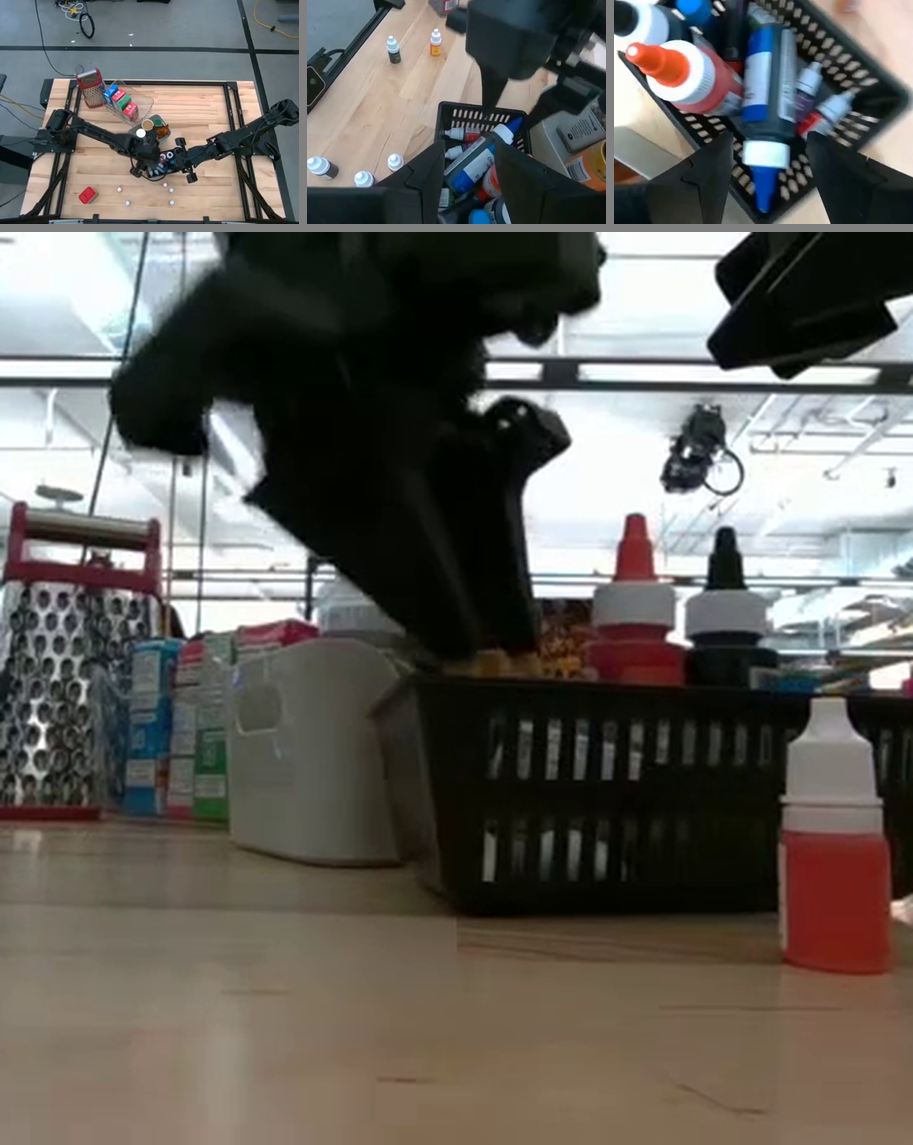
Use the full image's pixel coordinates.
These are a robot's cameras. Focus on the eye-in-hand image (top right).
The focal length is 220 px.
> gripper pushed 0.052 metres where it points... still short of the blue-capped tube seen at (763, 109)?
nope
